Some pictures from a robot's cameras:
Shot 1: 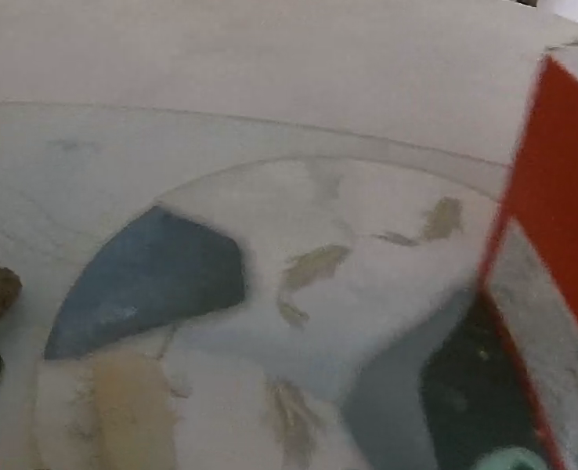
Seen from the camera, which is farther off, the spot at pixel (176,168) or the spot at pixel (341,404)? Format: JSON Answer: {"result": "spot at pixel (176,168)"}
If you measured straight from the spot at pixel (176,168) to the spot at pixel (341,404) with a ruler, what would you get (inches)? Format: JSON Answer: {"result_in": 6.0}
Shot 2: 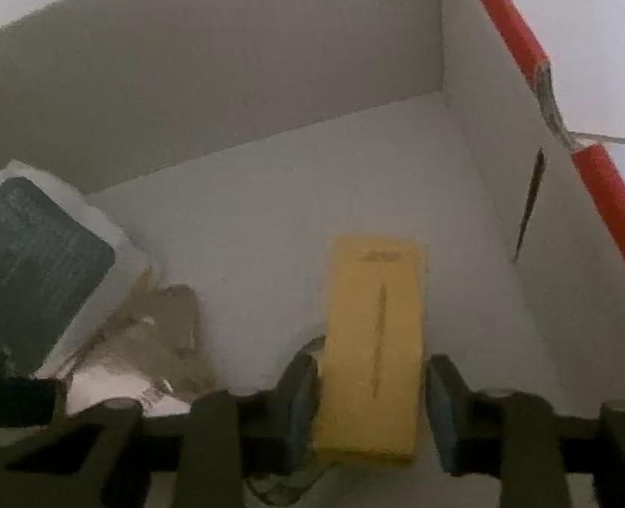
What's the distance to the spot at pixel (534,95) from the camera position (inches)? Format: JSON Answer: {"result_in": 5.7}
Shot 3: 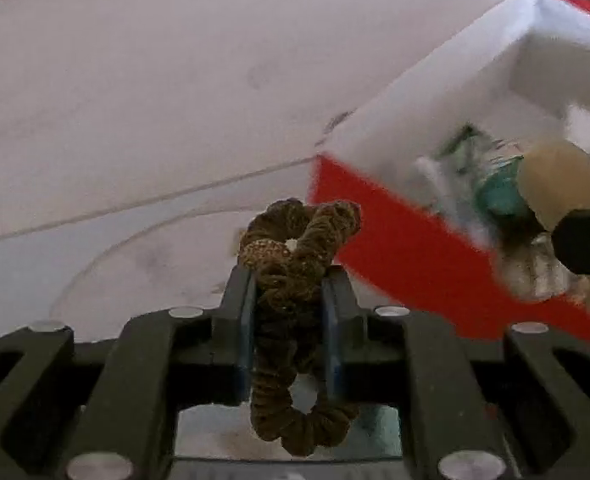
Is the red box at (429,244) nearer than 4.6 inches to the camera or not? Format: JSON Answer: {"result": false}
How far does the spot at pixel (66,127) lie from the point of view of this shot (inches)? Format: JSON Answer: {"result_in": 16.9}
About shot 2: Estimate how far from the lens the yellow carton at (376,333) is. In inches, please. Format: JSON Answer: {"result_in": 5.7}
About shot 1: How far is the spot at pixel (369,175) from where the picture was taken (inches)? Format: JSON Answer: {"result_in": 11.5}
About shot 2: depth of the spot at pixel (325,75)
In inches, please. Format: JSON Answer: {"result_in": 9.7}
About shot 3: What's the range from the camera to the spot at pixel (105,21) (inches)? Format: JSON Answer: {"result_in": 20.4}
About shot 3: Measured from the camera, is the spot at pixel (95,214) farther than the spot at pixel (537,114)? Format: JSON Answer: {"result": false}
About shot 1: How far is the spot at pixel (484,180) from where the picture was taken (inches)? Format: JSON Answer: {"result_in": 11.7}
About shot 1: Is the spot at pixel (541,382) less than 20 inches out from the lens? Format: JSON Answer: {"result": true}
